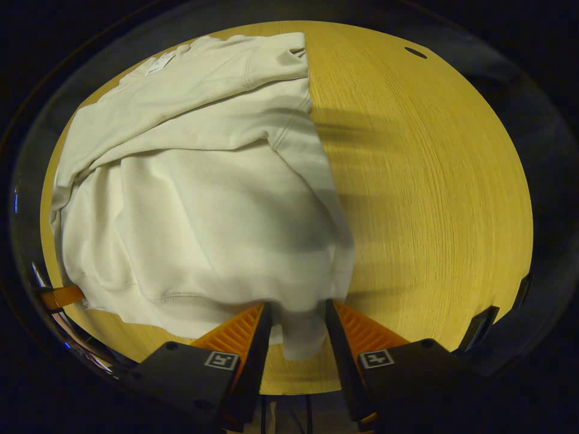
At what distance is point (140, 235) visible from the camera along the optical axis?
12.3cm

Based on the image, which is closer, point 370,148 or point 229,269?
point 229,269

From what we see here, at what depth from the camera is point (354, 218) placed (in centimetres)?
14.1

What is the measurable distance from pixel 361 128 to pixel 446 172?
105 millimetres

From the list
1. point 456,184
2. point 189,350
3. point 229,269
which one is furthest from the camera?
point 456,184

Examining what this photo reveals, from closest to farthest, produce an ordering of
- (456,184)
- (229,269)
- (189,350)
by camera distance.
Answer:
1. (189,350)
2. (229,269)
3. (456,184)

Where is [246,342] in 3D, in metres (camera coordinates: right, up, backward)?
(-0.024, -0.073, -0.079)

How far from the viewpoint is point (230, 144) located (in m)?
0.133

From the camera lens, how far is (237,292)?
0.125 meters

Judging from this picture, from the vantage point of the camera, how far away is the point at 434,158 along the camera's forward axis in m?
0.149

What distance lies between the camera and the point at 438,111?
0.520ft

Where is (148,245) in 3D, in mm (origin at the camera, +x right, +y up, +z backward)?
(-114, -25, -124)

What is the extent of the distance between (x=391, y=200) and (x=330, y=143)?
7.4 centimetres

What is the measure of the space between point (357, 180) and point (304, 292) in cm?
10.4

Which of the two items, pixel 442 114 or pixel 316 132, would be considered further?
pixel 442 114

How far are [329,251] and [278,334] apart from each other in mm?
89

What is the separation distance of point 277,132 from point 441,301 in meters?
0.237

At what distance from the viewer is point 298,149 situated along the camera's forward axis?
0.134 meters

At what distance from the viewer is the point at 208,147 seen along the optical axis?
133 mm

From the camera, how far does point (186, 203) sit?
0.426 feet

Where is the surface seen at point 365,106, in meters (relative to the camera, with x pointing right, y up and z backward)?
(0.074, 0.128, -0.154)

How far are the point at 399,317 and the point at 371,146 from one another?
17.7 centimetres
